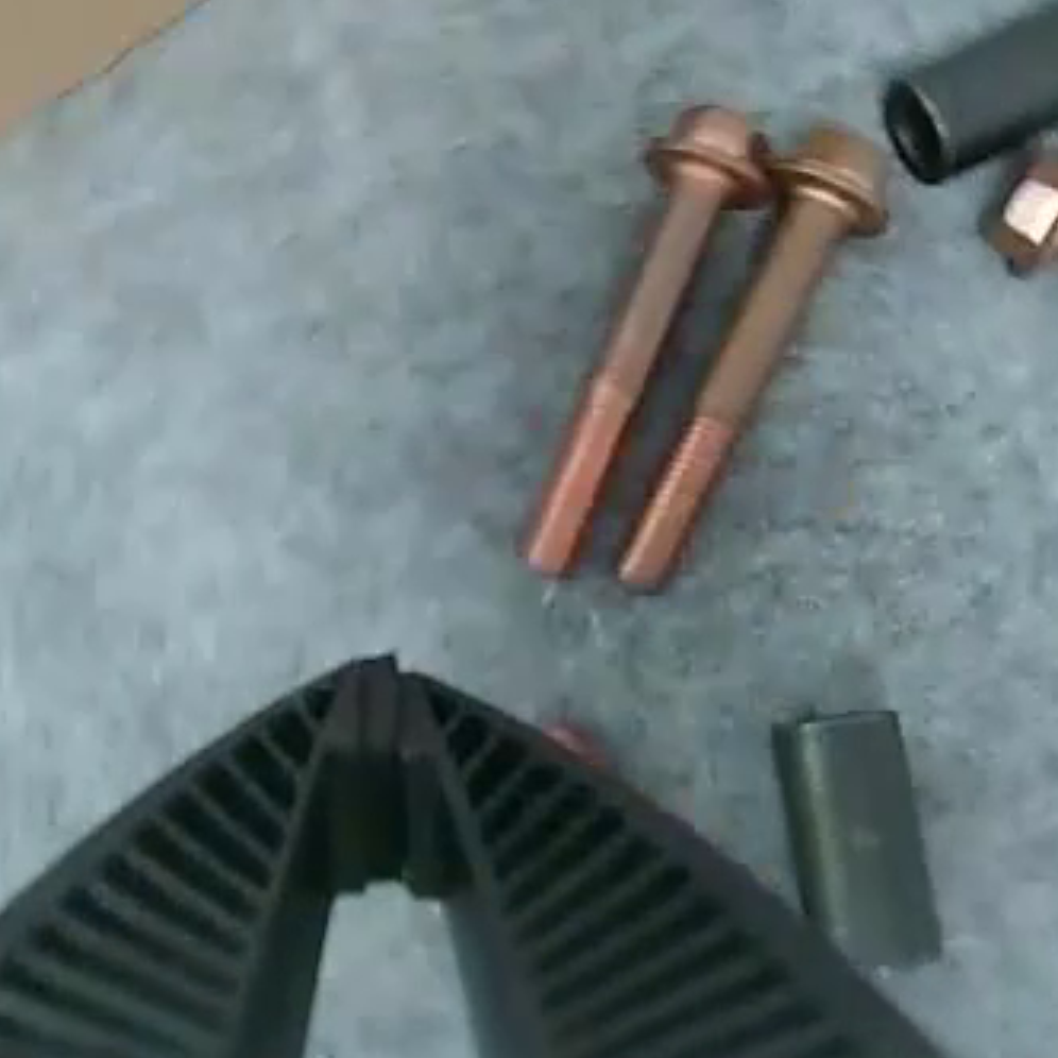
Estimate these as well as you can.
### What's the actual width across the lone sleeve? In m, please. Round it. Reply in plain English.
About 0.02m.

### Measure the lone sleeve for me, longest side. In m, please. Round it. Reply in plain English.
Maybe 0.03m.

